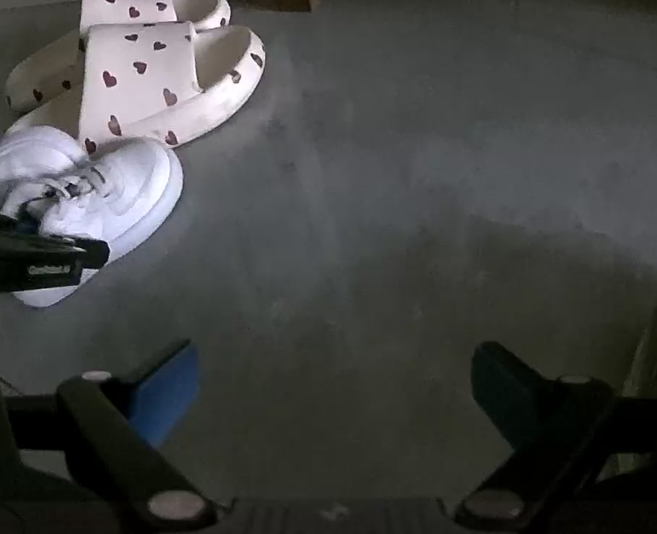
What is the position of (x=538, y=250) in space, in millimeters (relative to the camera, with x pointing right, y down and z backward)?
(117, -8, -285)

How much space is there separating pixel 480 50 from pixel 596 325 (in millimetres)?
239

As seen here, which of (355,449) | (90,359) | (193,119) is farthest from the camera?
(193,119)

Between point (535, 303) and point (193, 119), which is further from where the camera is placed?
point (193, 119)

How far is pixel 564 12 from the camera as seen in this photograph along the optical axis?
1.299 ft

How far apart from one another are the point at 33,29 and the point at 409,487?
700mm

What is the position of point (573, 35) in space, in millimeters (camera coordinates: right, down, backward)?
(201, -187, -377)

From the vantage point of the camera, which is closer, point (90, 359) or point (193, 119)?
point (90, 359)

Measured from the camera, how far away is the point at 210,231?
335 mm

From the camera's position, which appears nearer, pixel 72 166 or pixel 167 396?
pixel 167 396

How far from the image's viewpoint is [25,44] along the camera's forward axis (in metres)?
0.571

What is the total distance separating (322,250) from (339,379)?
0.081m

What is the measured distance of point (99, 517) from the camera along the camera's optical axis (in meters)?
0.054

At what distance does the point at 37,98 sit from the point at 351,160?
0.324m

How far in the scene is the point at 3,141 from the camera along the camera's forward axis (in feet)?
1.069

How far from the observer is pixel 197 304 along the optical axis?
0.307m

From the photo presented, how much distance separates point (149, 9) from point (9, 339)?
11.57 inches

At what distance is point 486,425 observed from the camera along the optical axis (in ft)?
0.788

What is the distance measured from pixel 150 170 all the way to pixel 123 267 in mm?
65

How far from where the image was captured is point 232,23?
471mm

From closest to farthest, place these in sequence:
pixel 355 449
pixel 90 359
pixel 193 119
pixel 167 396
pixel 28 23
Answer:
pixel 167 396 < pixel 355 449 < pixel 90 359 < pixel 193 119 < pixel 28 23

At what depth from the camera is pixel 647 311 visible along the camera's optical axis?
0.826 ft

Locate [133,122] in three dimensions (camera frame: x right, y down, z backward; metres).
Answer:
(-0.141, -0.101, -0.358)
